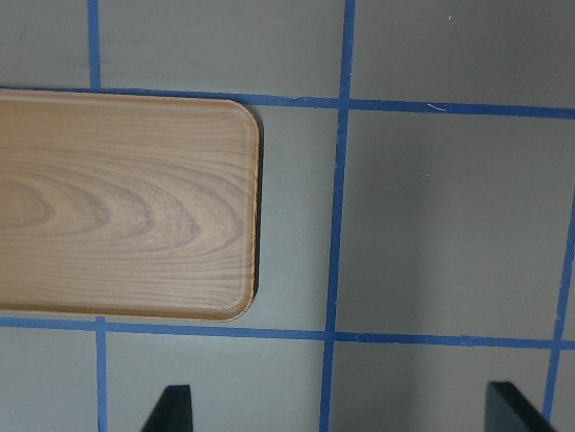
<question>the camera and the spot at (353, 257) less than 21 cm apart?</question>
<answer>No</answer>
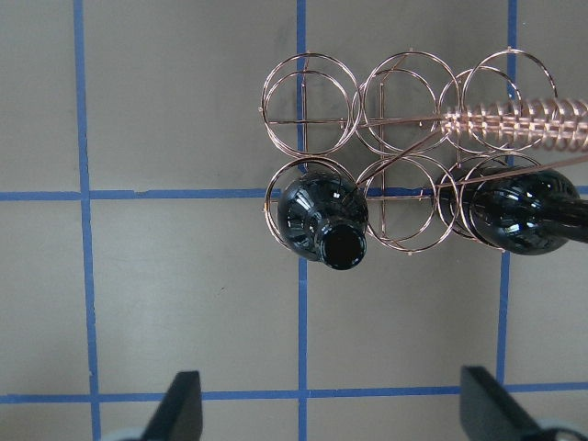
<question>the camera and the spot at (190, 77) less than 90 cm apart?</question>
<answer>Yes</answer>
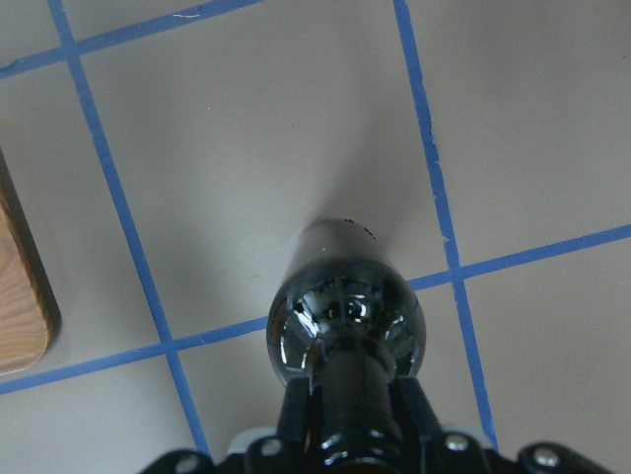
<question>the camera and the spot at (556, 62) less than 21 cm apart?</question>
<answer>No</answer>
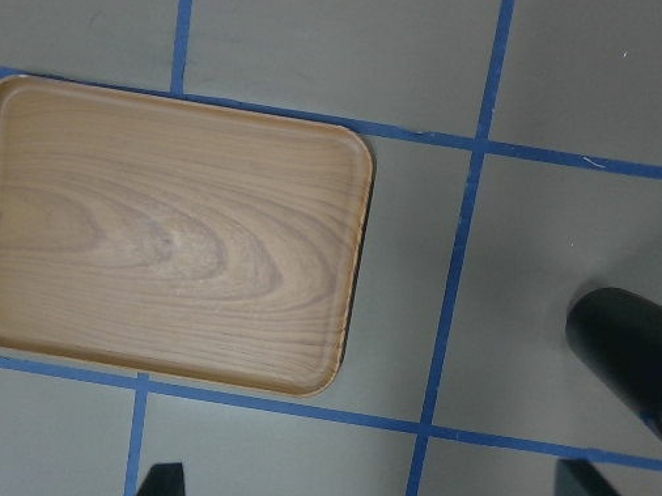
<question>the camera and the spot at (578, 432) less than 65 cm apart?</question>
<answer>Yes</answer>
